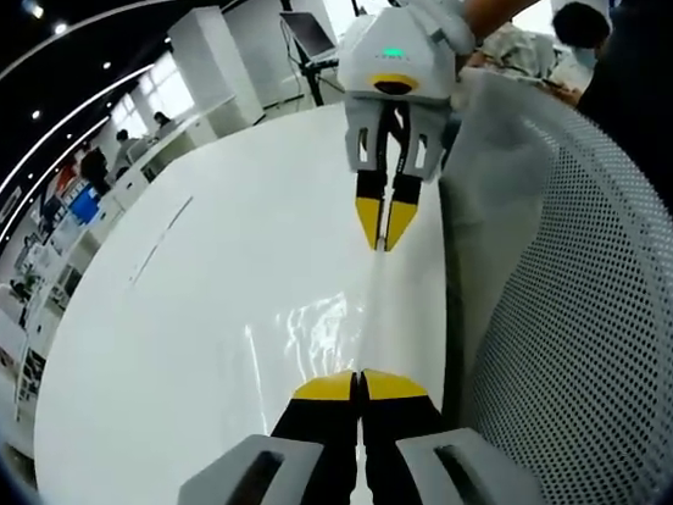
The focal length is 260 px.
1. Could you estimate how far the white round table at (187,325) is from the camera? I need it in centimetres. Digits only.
30.1
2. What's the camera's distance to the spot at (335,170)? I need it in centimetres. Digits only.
43.4
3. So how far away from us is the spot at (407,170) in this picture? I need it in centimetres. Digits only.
18.9
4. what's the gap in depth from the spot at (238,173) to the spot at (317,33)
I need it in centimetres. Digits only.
21.6
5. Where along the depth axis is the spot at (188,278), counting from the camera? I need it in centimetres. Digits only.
36.7
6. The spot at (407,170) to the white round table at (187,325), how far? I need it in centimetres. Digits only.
32.5
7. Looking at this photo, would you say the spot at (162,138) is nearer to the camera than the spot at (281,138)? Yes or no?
No.
